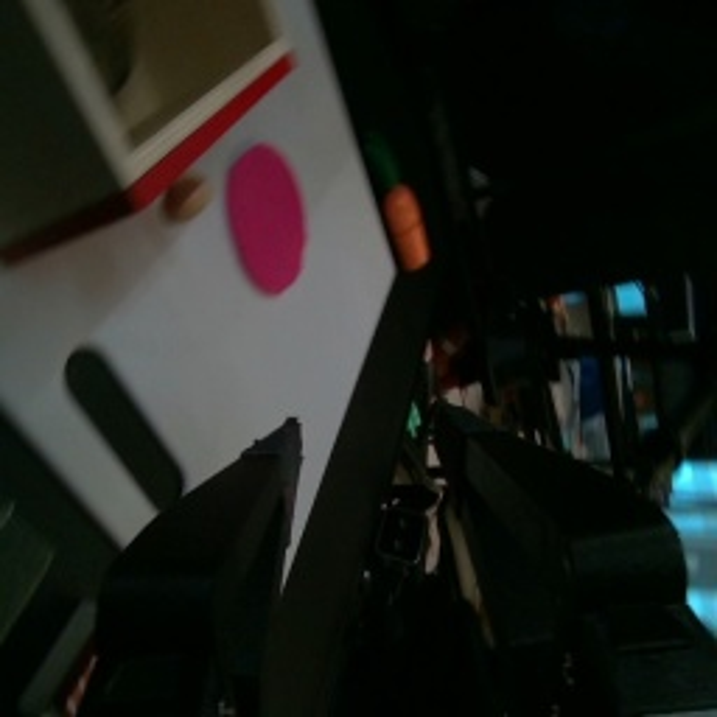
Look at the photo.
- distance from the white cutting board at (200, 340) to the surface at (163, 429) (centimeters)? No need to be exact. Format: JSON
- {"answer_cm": 5}
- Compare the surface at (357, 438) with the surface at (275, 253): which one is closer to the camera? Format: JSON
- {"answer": "surface at (275, 253)"}
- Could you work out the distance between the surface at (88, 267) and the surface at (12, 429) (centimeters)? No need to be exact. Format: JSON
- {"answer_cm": 6}
